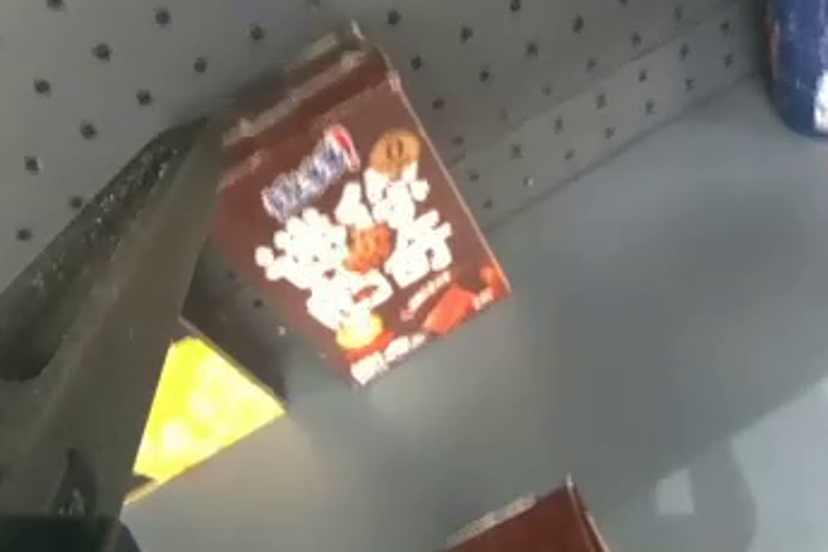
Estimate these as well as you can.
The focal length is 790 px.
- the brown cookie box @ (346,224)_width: 0.090 m.
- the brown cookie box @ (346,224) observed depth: 0.319 m.
